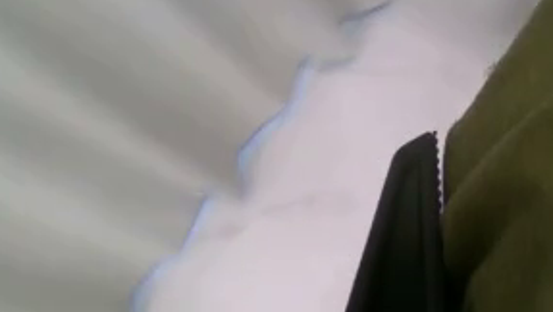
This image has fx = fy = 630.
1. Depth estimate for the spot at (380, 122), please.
1.40 metres
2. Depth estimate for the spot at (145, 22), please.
1.21 metres
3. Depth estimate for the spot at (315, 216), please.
1.38 metres
